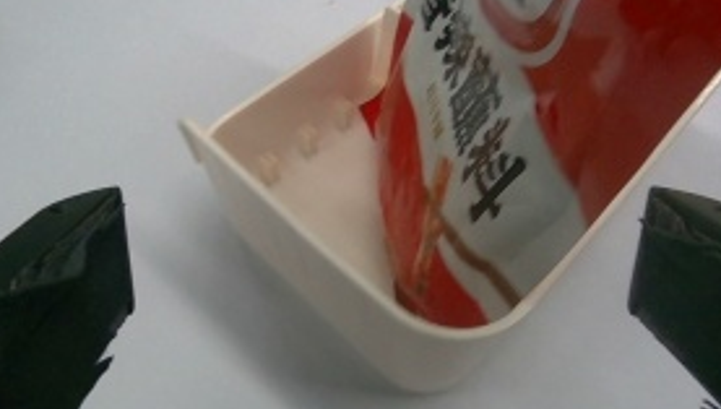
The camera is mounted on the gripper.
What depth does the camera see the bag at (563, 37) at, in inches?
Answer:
5.1 inches
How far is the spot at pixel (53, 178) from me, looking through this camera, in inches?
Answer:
11.1 inches
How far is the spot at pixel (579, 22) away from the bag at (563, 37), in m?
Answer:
0.006 metres
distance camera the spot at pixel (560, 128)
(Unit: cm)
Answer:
13.1 centimetres
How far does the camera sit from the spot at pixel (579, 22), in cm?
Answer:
12.4 centimetres
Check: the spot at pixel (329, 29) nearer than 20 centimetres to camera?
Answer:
no
